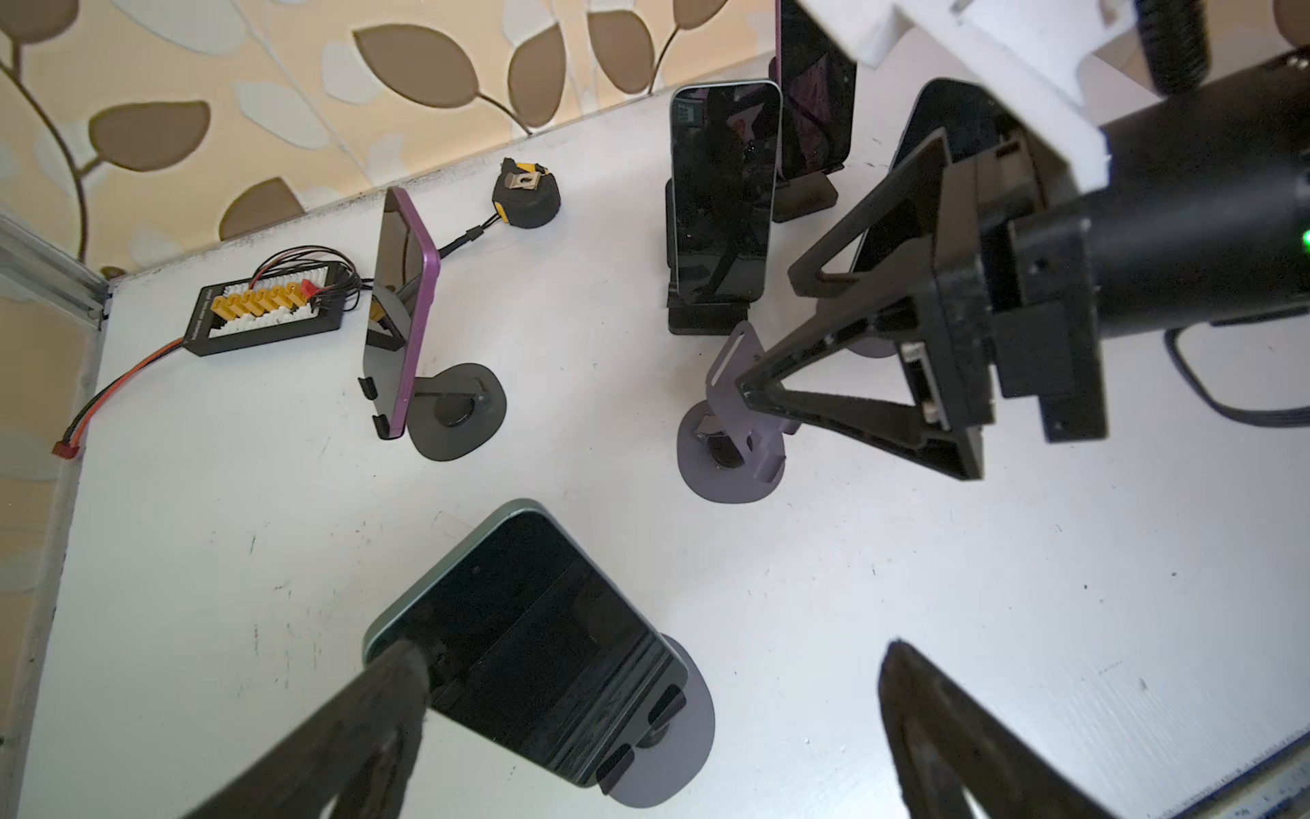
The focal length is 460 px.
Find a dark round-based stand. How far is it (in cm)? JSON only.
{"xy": [666, 766], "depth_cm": 27.3}
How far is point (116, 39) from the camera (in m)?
0.381
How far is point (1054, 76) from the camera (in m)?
0.114
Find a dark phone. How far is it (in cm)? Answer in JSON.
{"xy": [720, 117], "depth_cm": 29.2}
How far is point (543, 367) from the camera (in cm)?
40.1
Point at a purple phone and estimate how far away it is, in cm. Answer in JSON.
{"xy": [406, 268], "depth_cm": 26.2}
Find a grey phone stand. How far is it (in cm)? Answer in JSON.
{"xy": [711, 467], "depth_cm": 35.2}
